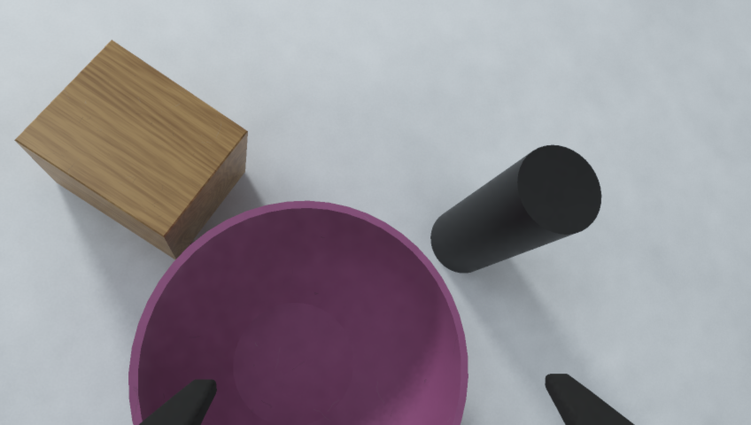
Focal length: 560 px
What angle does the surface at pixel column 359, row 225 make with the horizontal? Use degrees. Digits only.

87

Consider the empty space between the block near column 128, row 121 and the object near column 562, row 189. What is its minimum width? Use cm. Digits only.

9.2

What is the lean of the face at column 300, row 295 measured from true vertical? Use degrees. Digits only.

55

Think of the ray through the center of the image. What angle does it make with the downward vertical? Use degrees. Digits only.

20

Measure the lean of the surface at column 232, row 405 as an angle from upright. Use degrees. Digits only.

55

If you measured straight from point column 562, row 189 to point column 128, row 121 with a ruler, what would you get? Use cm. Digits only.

15.5

